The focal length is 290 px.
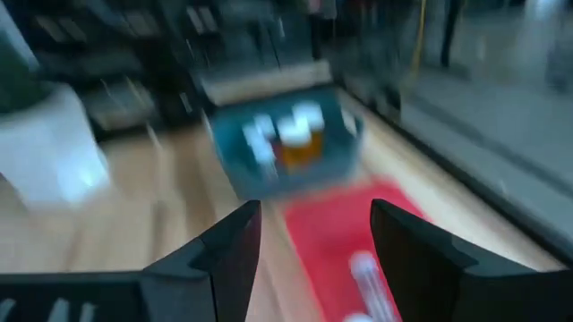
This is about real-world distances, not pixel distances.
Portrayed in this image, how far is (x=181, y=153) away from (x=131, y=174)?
0.289 feet

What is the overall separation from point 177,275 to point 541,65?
3758mm

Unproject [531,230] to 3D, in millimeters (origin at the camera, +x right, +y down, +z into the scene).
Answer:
(266, 77, 321)

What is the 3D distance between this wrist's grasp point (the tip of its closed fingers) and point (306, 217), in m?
0.211

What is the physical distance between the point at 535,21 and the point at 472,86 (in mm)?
2105

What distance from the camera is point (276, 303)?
28.4 centimetres

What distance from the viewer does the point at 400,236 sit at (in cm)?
8.1

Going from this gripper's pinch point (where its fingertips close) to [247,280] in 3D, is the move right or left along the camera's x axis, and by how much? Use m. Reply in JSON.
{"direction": "left", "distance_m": 0.024}

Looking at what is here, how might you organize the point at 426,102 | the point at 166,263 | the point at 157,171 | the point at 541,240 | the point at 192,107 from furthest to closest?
the point at 426,102 → the point at 192,107 → the point at 157,171 → the point at 541,240 → the point at 166,263

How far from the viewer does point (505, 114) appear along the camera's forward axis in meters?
2.121

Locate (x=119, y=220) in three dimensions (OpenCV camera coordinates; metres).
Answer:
(-0.240, 0.082, 0.398)

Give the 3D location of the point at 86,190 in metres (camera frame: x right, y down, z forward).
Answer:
(-0.326, 0.045, 0.453)

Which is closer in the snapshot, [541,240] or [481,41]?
[541,240]

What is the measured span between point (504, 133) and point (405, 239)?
2.327 metres

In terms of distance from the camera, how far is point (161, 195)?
1.418 feet

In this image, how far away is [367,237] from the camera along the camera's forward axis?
0.338 m

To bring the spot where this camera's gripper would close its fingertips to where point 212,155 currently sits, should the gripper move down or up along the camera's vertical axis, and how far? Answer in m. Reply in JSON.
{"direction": "up", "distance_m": 0.030}

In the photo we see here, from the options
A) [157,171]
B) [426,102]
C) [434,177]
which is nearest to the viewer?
[434,177]

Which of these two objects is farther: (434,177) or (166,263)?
(434,177)

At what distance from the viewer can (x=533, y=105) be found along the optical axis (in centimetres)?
219.2

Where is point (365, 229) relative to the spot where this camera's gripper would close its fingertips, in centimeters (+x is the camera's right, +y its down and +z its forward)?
(7.6, 6.3, 23.8)

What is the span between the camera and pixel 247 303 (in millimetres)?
87

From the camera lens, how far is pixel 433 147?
0.450m

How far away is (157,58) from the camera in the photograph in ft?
1.692

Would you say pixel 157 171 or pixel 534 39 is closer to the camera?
pixel 157 171

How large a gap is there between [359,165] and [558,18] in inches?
180.55

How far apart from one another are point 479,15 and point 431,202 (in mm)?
4627
